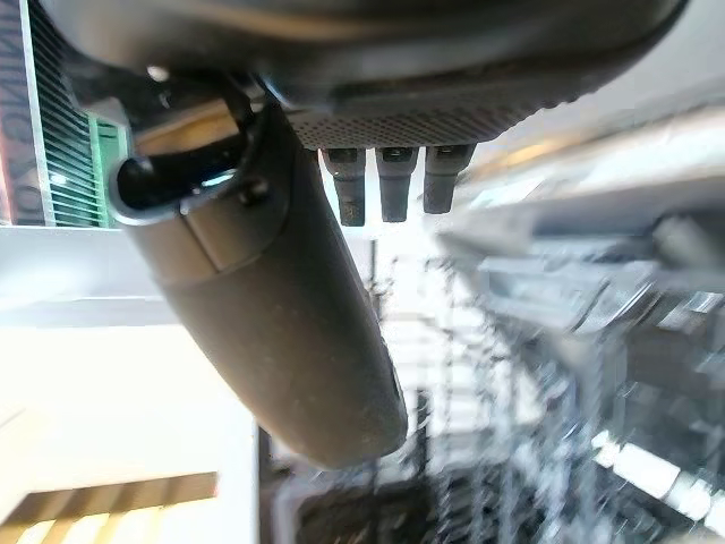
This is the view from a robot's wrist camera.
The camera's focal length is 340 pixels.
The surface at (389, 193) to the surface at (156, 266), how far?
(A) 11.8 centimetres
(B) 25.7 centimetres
A
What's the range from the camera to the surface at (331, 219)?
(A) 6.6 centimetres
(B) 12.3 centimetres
A
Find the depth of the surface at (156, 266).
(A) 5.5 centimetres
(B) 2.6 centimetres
A
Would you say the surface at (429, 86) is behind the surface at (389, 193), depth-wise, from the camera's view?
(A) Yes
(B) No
B
